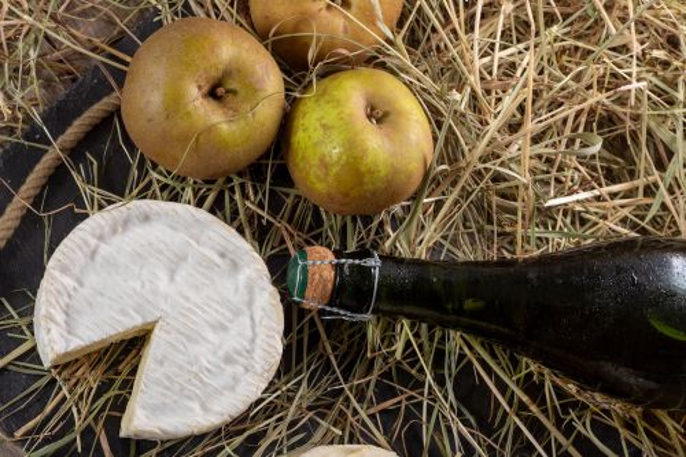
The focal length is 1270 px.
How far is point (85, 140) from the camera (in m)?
0.638
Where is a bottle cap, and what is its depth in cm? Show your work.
Pixel: (312, 276)
Endpoints: (306, 306), (317, 246)
Apparent size = sqrt((317 - 306)^2 + (306 - 246)^2) = 61 px
Actual size: about 2.8 cm
Depth = focal length * actual size / apparent size = 1270 * 2.8 / 61 = 58.3 cm
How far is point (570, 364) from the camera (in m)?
0.621
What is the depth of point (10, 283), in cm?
62.1
